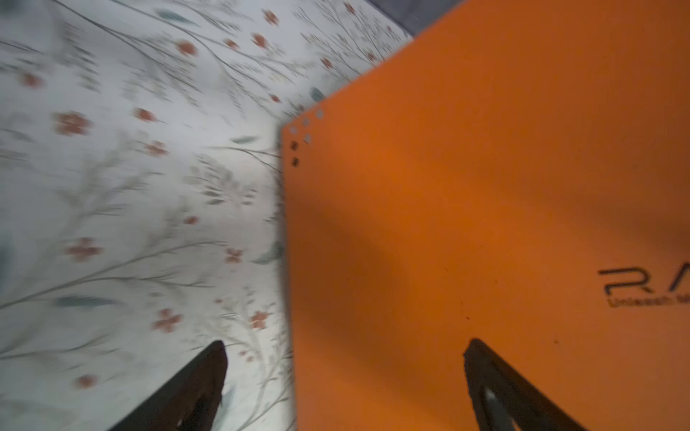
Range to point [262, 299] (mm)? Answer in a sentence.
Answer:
From the viewpoint of this photo, point [262, 299] is 191 mm away.
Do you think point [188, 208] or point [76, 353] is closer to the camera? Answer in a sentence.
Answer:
Between point [188, 208] and point [76, 353], the one closer to the camera is point [76, 353].
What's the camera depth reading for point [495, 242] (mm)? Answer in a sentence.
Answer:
The distance from the camera to point [495, 242] comes out to 128 mm.
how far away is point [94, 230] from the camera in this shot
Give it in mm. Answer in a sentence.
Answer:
Along the camera's viewing axis, point [94, 230] is 152 mm out.
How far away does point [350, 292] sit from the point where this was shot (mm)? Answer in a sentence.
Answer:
Along the camera's viewing axis, point [350, 292] is 157 mm out.
